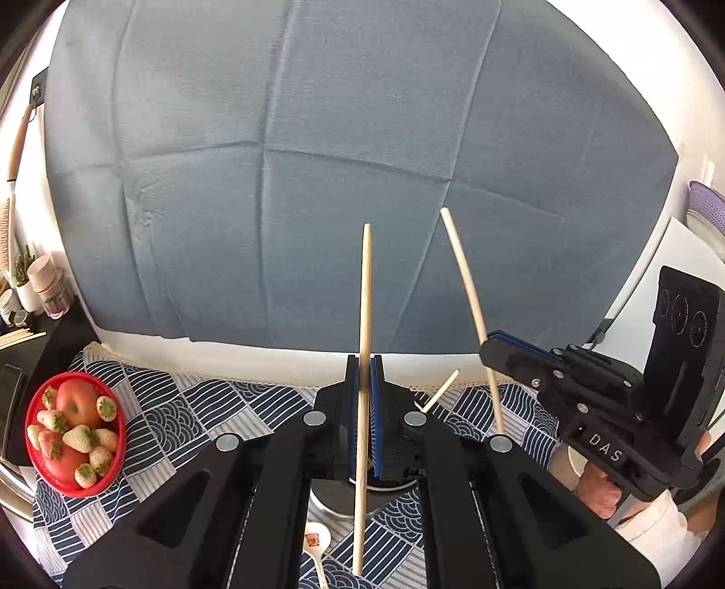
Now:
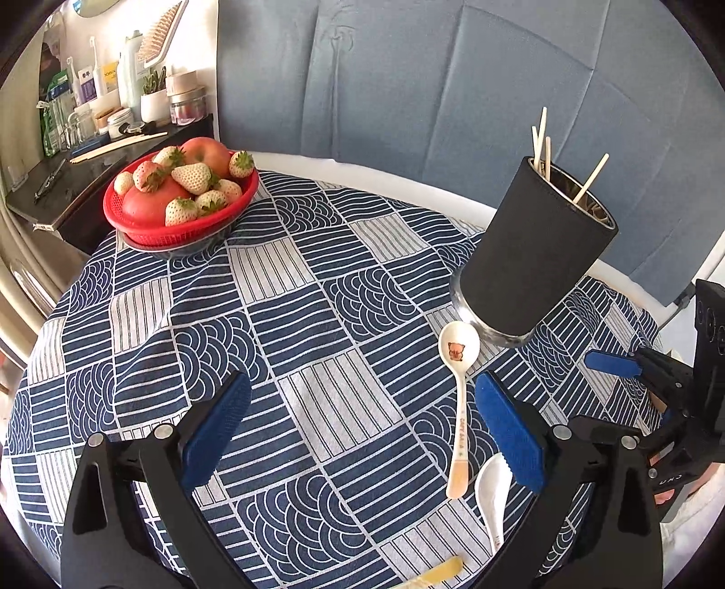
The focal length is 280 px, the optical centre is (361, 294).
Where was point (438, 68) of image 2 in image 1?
[251, 244]
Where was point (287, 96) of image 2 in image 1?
[128, 286]
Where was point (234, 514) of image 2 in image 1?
out of view
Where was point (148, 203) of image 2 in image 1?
[60, 468]
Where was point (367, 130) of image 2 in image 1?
[206, 313]
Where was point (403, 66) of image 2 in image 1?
[216, 249]
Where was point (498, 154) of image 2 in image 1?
[340, 312]
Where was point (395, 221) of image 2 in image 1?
[248, 417]
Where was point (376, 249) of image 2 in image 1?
hidden
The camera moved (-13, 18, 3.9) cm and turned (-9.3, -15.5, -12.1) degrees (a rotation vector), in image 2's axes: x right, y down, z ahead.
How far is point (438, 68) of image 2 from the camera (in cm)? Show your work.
Match in image 1: (251, 244)
Lens distortion: too large to triangulate
Depth by eye ≈ 27.7 cm
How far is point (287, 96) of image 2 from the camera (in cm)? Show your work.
Match in image 1: (128, 286)
Lens distortion: too large to triangulate
Depth by eye ≈ 35.3 cm
